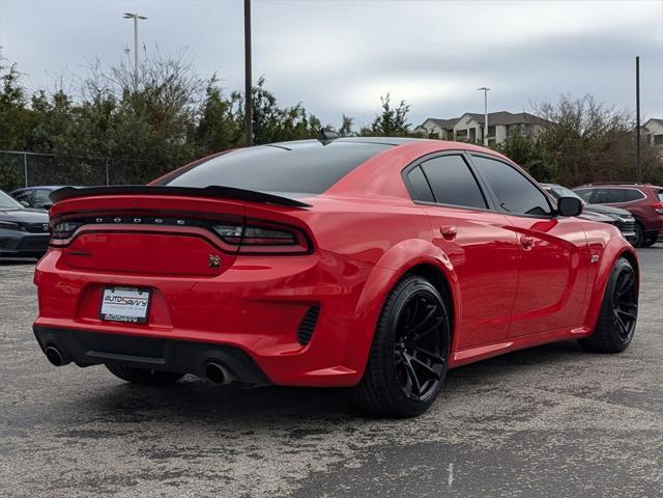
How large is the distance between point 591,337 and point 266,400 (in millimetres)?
2643

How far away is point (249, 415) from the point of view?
4613 millimetres

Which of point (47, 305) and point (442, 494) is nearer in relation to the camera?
point (442, 494)

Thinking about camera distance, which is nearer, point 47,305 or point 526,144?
point 47,305

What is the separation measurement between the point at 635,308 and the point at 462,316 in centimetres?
250

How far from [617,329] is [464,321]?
2.10 m

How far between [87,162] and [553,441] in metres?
23.7

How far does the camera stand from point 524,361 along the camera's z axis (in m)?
6.24

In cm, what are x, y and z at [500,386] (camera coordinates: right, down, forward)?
(99, 80, 535)

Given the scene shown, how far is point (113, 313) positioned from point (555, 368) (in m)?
3.05

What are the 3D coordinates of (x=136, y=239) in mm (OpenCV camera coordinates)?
(-892, -45, 4188)

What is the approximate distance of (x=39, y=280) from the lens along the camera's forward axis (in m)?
4.57

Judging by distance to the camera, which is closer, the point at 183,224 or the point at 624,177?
the point at 183,224

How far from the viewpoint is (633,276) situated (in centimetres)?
689

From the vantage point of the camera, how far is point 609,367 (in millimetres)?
6012

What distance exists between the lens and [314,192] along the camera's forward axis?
4430mm

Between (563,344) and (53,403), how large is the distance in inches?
151

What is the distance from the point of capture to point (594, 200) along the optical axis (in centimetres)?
2338

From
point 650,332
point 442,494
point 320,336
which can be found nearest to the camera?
point 442,494

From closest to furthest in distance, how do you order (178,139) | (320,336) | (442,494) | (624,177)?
(442,494), (320,336), (178,139), (624,177)

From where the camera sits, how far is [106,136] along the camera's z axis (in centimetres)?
2708

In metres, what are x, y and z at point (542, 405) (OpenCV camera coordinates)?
(1.12, 0.83, 4.86)

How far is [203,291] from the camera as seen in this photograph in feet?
13.0
